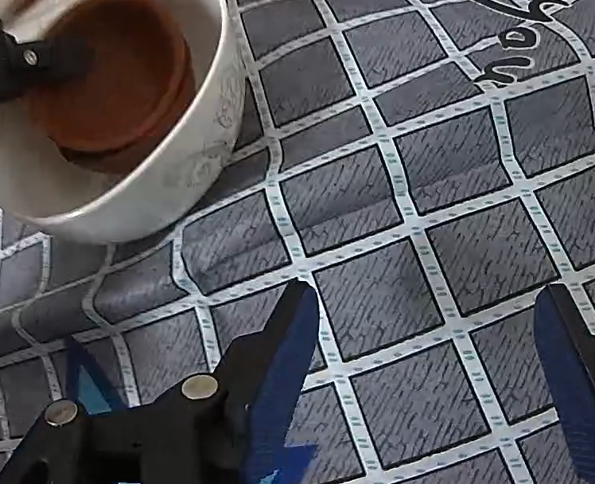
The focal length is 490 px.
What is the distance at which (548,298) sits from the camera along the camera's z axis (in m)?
0.099

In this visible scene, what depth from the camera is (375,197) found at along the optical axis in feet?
0.563

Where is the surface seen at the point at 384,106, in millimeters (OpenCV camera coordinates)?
(33, -53, 184)

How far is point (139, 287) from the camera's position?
178mm

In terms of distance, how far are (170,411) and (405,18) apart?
7.55 inches

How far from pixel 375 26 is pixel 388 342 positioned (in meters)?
0.137

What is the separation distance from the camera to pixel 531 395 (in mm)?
139

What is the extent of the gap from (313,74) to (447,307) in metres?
0.115

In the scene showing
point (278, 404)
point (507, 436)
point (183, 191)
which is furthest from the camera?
point (183, 191)

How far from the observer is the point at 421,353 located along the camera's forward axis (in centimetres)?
15.5

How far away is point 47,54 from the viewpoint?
16.3cm

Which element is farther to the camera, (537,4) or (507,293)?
(537,4)

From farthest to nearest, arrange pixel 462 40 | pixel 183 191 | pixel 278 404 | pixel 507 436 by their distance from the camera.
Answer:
pixel 462 40, pixel 183 191, pixel 507 436, pixel 278 404

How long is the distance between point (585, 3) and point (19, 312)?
0.904 feet

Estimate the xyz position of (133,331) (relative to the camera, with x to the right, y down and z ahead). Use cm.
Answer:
(-6.8, 3.7, 19.0)

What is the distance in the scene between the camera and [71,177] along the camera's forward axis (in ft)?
0.659

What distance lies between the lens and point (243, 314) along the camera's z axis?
0.591 ft

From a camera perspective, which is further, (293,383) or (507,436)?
(507,436)

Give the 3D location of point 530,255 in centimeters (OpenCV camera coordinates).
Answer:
(7.8, 0.6, 15.4)

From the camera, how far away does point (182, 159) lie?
155 mm

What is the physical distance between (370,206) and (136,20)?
0.124m

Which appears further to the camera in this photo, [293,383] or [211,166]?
[211,166]

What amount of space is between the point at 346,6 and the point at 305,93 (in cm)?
5.2
